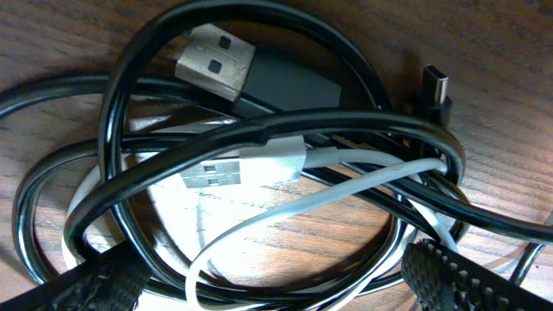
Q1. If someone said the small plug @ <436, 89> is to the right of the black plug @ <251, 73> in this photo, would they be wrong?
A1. no

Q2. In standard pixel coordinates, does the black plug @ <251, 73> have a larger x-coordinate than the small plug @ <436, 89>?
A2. no

